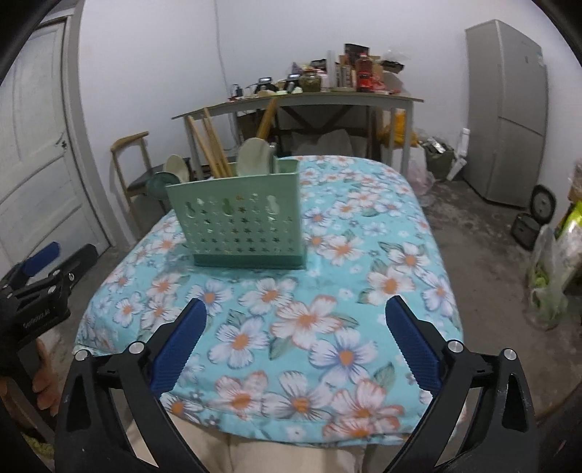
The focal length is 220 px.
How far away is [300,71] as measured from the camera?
1426 mm

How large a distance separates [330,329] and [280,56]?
2.36 m

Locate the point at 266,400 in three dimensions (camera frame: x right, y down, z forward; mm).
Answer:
(-30, 157, 174)

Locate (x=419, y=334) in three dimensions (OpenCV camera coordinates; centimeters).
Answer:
(4.8, 3.7, 7.3)

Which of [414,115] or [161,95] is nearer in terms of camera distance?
[161,95]

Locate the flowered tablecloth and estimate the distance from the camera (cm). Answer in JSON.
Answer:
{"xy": [327, 226], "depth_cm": 38.3}

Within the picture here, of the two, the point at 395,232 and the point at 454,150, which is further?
the point at 454,150

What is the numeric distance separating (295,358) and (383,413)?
11.0cm

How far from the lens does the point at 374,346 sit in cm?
20.6

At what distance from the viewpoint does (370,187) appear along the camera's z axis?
478 mm

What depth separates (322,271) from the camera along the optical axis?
0.30m

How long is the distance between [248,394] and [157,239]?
0.35 meters

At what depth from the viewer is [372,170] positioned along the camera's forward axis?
573 millimetres

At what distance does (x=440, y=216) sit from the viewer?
1.26 metres

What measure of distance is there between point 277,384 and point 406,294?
0.606 ft

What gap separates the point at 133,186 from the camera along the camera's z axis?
104.3 centimetres

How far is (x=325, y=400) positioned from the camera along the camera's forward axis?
0.563 ft

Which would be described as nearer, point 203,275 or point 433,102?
point 203,275
